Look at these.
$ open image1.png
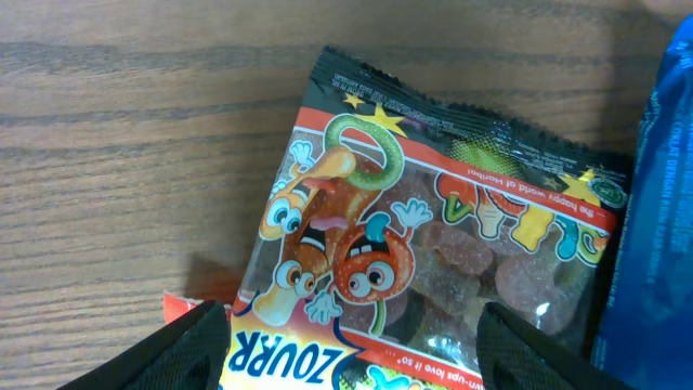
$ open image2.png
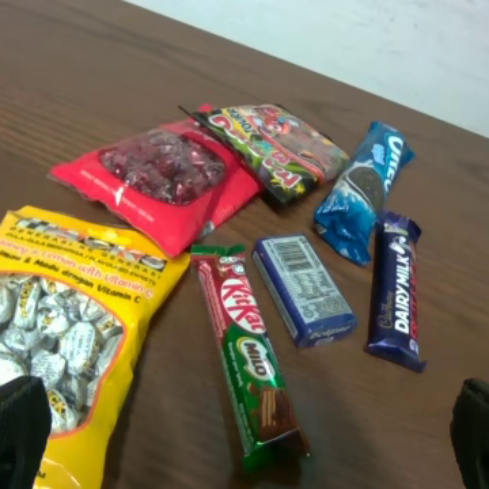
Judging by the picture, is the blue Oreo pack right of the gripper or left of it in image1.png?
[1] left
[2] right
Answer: 2
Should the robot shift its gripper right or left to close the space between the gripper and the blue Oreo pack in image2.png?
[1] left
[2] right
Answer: 2
